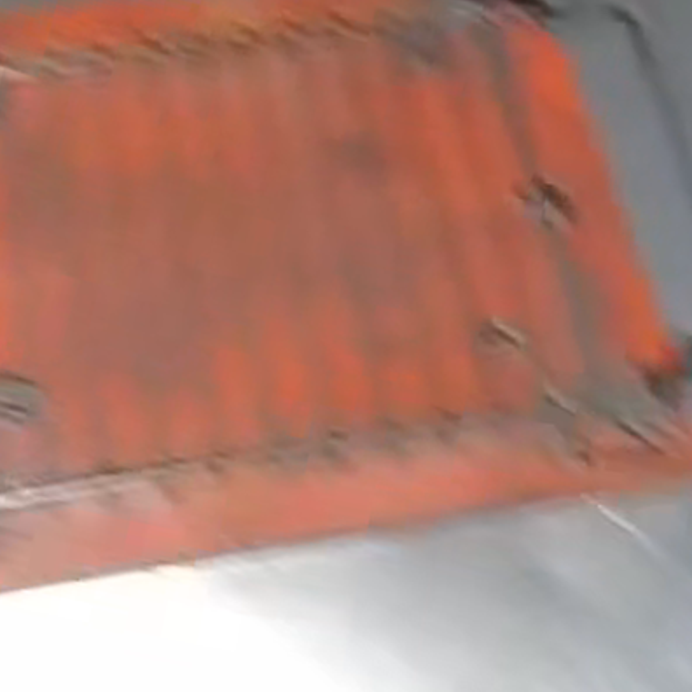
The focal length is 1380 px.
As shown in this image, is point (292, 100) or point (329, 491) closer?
point (329, 491)

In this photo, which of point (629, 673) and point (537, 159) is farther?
point (537, 159)

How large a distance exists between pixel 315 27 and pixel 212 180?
3.48 inches

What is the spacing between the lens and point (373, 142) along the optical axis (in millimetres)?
541

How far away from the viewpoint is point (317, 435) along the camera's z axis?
49.0cm

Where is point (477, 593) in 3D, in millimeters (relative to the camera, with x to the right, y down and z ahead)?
(45, 84, 480)

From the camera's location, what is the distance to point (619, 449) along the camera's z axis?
50.0 centimetres

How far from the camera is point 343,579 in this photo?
1.570 ft

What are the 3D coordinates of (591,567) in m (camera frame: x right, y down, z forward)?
(0.085, 0.076, 0.489)

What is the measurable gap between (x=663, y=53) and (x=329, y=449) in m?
0.237

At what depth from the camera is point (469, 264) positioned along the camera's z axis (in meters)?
0.521

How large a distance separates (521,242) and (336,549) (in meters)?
0.139

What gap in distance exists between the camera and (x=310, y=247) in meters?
0.519

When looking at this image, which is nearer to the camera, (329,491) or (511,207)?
(329,491)

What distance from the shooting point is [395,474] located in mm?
488

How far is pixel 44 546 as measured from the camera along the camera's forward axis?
1.527ft

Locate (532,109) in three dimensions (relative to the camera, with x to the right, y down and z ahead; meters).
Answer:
(0.075, -0.096, 0.559)

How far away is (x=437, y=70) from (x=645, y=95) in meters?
0.092

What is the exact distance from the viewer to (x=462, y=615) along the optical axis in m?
0.477

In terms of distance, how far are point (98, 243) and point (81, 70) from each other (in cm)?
8.1

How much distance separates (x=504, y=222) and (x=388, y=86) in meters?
0.075
